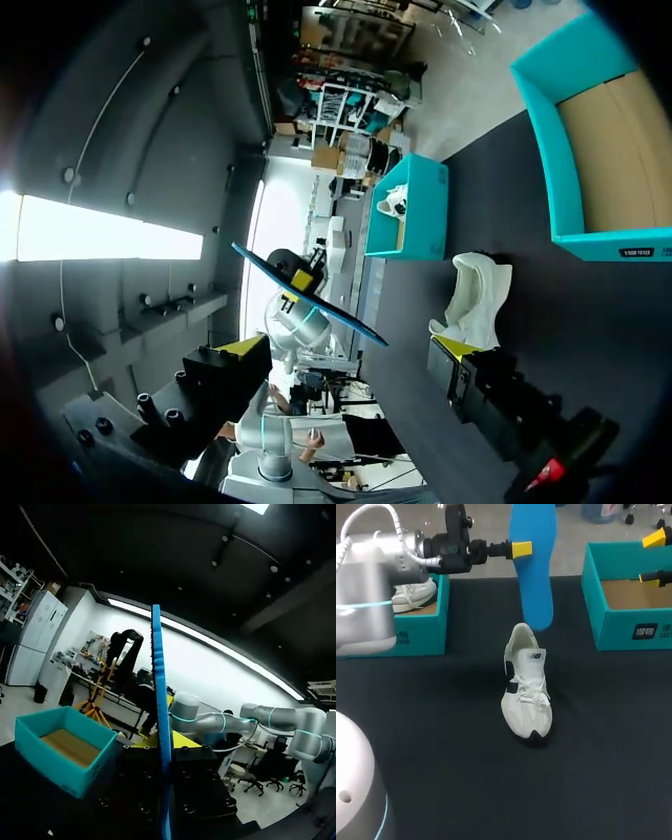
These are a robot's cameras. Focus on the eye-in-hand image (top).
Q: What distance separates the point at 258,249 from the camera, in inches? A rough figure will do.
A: About 181 in
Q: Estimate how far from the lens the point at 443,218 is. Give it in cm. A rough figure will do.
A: About 59 cm
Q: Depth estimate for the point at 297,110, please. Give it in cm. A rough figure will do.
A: About 297 cm
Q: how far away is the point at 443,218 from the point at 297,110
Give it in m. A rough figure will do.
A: About 3.53 m
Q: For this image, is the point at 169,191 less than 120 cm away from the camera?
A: No
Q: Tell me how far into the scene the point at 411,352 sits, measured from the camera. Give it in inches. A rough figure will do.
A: About 27 in
